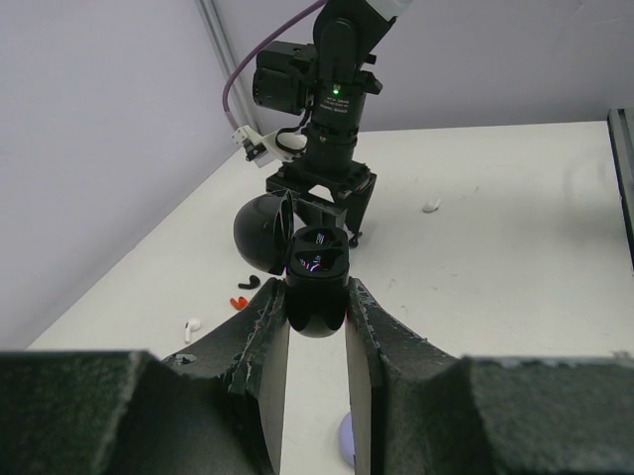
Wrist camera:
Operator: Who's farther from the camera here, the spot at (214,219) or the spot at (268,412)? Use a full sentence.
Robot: Looking at the spot at (214,219) and the spot at (268,412), the one further back is the spot at (214,219).
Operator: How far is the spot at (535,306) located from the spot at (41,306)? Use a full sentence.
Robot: Between the spot at (535,306) and the spot at (41,306), the distance is 660mm.
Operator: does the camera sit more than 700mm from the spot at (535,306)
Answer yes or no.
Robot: no
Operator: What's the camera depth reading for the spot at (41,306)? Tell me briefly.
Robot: The spot at (41,306) appears at a camera distance of 574mm.
